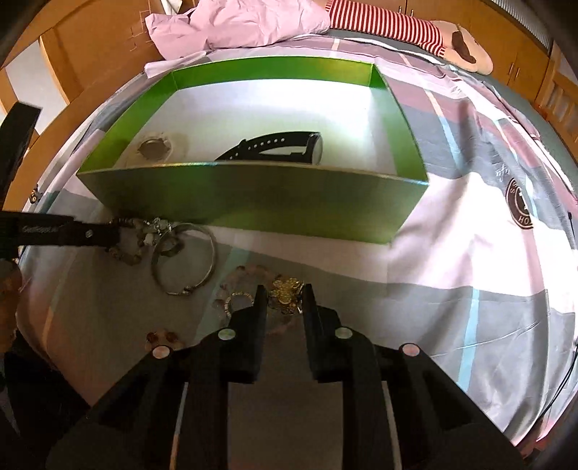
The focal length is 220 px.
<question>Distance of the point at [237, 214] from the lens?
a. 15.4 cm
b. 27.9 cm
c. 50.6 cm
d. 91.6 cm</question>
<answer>a</answer>
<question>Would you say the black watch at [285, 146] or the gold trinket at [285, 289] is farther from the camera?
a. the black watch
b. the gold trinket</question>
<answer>a</answer>
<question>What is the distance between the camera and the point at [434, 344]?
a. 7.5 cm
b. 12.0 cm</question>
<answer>b</answer>
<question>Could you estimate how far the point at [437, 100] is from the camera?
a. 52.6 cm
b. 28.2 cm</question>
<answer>b</answer>
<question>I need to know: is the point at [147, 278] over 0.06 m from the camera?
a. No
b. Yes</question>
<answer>b</answer>
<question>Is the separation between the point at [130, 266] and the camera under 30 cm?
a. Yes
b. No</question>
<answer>a</answer>
